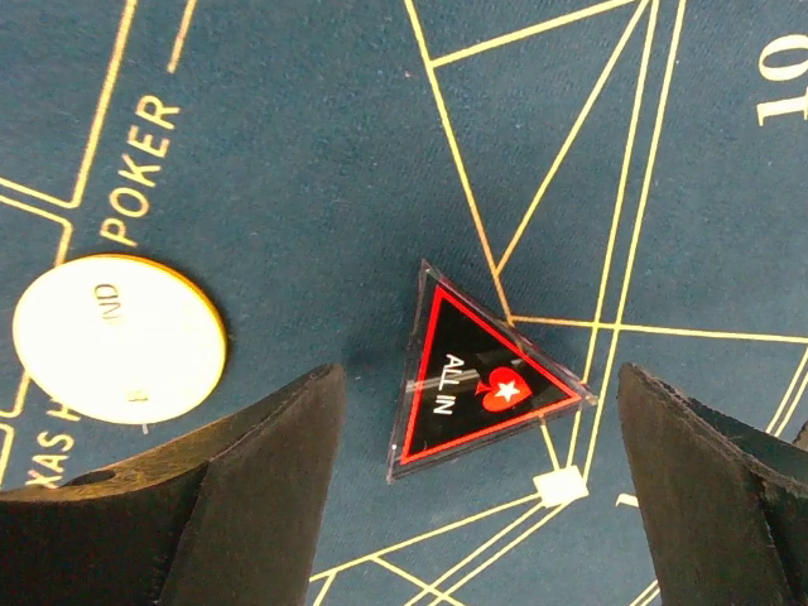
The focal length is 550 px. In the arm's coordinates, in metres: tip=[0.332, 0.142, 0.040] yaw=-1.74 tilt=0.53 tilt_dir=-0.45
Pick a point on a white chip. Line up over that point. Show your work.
White chip: pixel (119, 333)
Spot straight below the gripper: (470, 384)
Gap right in the image ≈ -0.091 m
Gap up in the image ≈ 0.022 m
Image right, in the arm's axes = (cos(yaw), sin(yaw)) = (cos(-1.74), sin(-1.74)) = (-0.168, -0.986)
Image up, in the arm's axes = (-sin(yaw), cos(yaw)) = (0.986, -0.168)
Move = gap right · image right + gap up · image up = -0.091 · (-0.168, -0.986) + 0.022 · (0.986, -0.168) = (0.037, 0.086) m
Target = tip + move = (0.332, 0.142) + (0.037, 0.086) = (0.369, 0.228) m
Length of the move = √(0.037² + 0.086²) = 0.094 m
Already lined up (within 0.02 m)? 0.094 ≥ 0.02, so no
